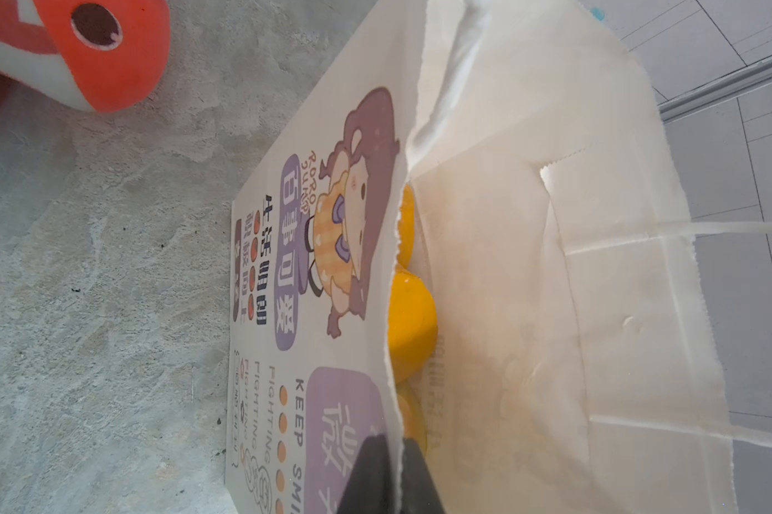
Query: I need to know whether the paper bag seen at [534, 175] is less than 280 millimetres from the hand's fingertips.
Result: Yes.
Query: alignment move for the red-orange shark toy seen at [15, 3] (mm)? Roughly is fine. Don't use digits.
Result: Left by one hundred ninety-three millimetres, up by one hundred millimetres.
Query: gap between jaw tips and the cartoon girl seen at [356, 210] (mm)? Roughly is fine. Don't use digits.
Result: Sixty millimetres.
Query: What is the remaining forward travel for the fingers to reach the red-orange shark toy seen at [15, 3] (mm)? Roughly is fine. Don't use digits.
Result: One hundred sixty-three millimetres.
